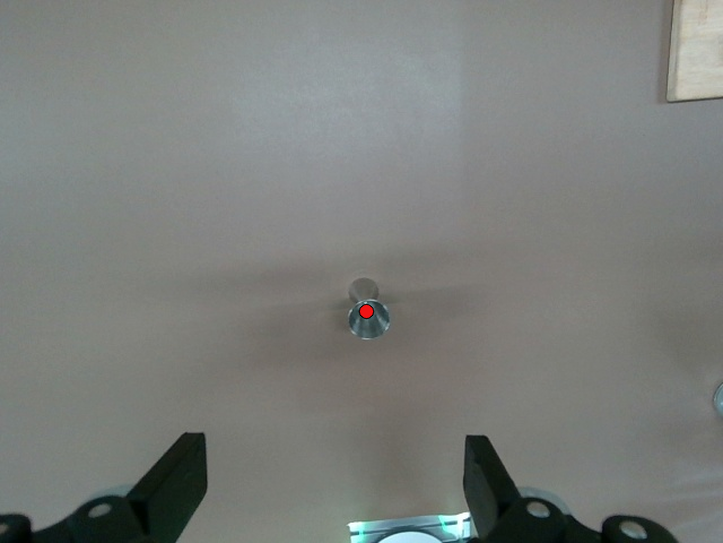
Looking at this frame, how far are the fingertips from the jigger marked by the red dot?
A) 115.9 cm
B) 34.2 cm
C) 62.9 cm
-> B) 34.2 cm
